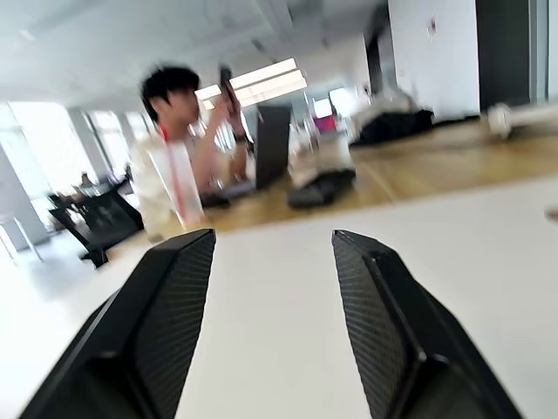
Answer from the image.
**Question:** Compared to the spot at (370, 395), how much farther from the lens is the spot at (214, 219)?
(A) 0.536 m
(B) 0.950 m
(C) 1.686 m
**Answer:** A

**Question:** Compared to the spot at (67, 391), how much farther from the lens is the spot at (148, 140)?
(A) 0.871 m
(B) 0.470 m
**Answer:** A

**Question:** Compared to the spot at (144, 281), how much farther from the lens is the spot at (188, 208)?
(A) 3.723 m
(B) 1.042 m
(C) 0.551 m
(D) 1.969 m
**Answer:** C

